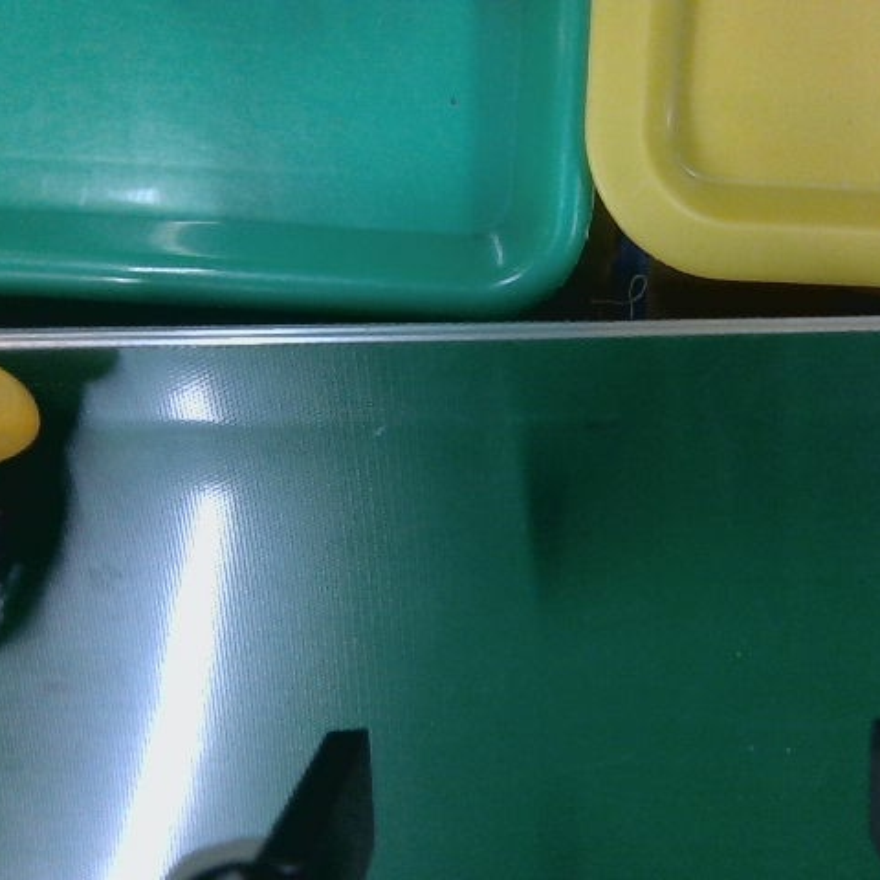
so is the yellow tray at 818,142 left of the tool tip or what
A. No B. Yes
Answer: A
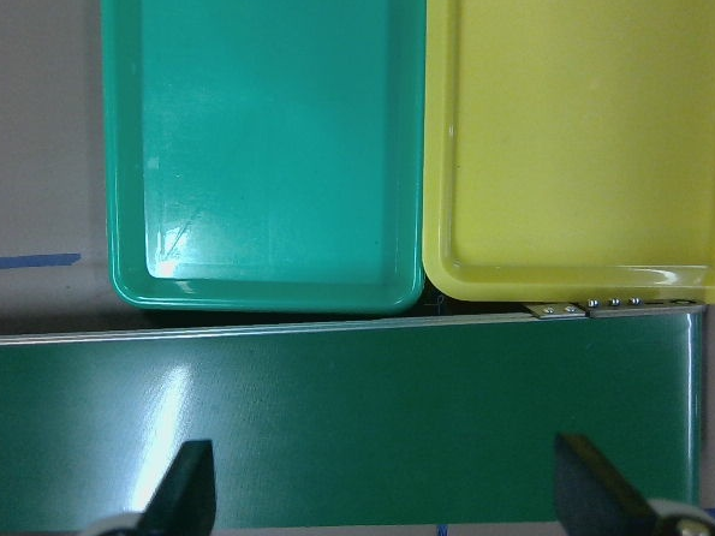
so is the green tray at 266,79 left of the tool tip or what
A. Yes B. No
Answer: A
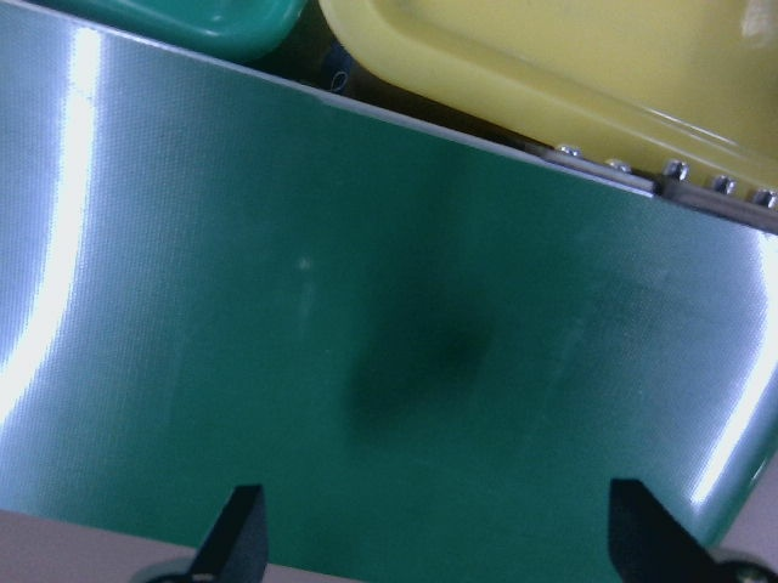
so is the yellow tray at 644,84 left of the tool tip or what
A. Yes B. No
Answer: B
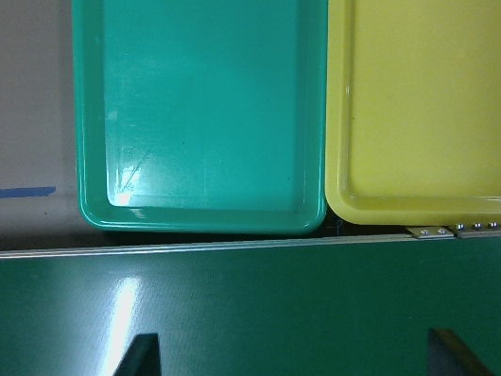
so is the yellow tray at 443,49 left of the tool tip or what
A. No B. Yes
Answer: A
